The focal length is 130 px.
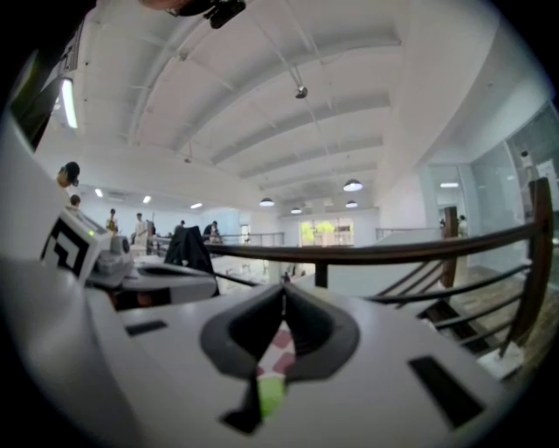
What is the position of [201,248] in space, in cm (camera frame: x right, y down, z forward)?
(-47.4, 15.9, 69.4)

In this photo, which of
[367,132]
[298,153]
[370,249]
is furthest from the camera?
[298,153]

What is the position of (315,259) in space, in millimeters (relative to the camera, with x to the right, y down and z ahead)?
(144, 165, 543)

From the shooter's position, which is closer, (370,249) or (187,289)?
(187,289)

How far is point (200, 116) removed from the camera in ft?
7.467

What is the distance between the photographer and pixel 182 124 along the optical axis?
2303 mm

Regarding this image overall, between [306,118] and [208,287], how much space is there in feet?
12.238

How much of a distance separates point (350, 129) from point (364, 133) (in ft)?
1.616

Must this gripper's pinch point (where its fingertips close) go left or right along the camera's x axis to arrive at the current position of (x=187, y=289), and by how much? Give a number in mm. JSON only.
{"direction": "left", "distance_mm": 84}

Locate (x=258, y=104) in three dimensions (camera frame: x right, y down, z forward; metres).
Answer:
(-0.506, -2.530, 2.298)

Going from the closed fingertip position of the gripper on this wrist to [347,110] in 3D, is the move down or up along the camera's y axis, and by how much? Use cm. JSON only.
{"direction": "up", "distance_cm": 254.1}

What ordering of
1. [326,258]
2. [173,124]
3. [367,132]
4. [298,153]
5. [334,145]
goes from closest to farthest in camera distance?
1. [326,258]
2. [173,124]
3. [367,132]
4. [334,145]
5. [298,153]

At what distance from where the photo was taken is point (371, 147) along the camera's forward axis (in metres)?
3.284

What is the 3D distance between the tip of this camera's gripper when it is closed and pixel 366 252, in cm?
48.2

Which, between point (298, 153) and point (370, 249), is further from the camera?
point (298, 153)

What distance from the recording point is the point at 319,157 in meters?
4.070

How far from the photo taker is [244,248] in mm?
749

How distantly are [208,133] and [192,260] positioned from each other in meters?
3.699

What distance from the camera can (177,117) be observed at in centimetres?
205.7

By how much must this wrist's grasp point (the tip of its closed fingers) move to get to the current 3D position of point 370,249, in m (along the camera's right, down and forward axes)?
(0.348, 0.059, 0.341)

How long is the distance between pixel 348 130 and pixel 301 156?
1.744m

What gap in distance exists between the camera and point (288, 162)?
4511 mm

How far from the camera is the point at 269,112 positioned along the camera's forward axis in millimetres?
2565

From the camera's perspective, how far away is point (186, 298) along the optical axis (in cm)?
10.1

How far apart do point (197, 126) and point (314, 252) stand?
3.677 m

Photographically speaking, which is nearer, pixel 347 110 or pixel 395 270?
pixel 395 270

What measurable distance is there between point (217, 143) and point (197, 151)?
782 millimetres
